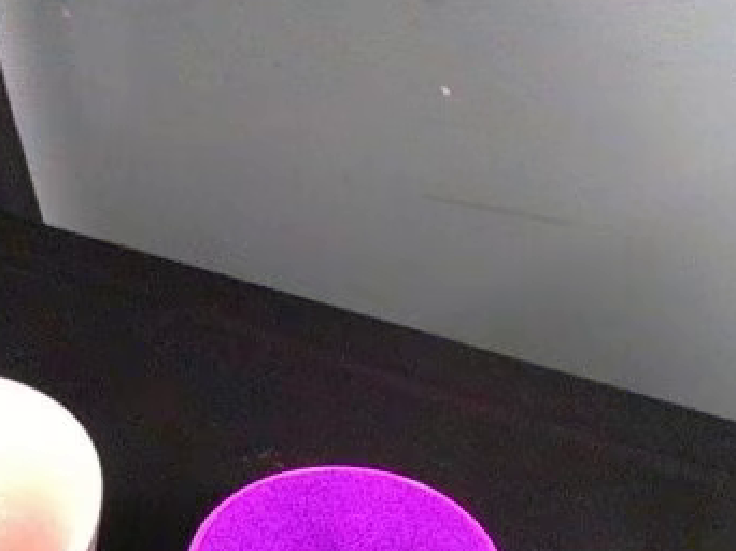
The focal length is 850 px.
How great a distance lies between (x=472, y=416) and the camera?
35.9 cm

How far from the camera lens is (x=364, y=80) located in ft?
2.353

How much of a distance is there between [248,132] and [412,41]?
18.5 centimetres

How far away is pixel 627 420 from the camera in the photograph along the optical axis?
1.181 ft

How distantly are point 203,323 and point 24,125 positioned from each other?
0.617 meters

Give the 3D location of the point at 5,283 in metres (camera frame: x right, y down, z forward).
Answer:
(-0.202, 0.004, 0.455)

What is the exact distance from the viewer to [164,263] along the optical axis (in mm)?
476

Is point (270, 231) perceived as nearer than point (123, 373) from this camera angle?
No

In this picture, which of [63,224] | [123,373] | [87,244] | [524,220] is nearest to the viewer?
[123,373]

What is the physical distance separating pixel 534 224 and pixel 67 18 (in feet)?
1.646

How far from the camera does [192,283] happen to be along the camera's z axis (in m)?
0.457

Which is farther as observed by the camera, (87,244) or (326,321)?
(87,244)

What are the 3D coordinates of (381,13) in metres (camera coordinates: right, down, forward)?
(0.009, -0.205, 0.689)

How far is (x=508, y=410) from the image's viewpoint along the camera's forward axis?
14.33 inches

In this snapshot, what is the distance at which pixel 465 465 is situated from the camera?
0.332m

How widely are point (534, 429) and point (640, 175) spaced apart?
0.348 metres

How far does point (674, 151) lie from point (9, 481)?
0.527 meters

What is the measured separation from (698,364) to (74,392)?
49.7cm

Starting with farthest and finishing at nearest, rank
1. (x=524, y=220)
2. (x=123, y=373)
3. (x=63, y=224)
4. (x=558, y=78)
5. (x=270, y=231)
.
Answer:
(x=63, y=224)
(x=270, y=231)
(x=524, y=220)
(x=558, y=78)
(x=123, y=373)

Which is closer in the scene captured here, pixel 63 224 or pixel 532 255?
pixel 532 255

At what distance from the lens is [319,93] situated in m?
0.740

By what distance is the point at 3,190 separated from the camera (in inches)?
32.10

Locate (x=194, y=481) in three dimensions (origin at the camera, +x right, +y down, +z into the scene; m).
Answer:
(-0.067, 0.080, 0.321)
